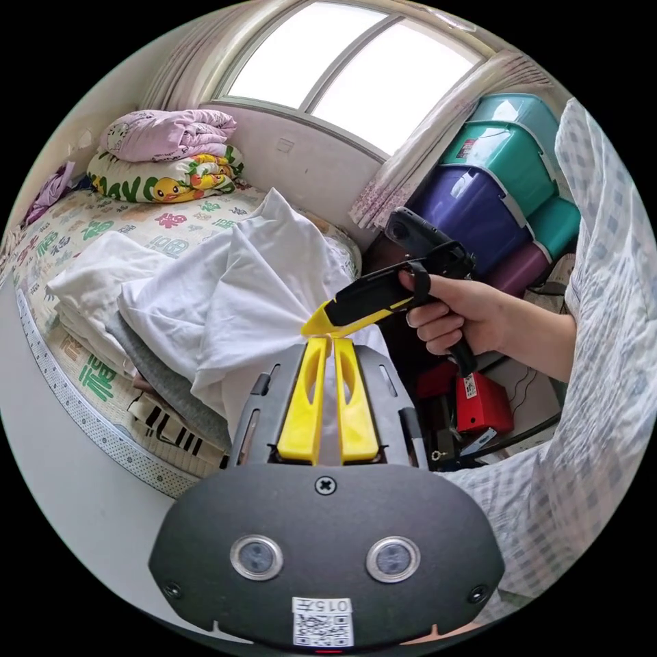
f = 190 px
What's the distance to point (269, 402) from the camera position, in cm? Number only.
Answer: 7.7
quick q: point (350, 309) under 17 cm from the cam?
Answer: yes
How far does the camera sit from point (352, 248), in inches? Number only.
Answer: 35.1
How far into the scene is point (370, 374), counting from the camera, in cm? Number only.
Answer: 9.1
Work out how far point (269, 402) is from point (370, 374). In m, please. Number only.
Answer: 0.049
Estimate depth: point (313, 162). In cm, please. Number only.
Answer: 75.2
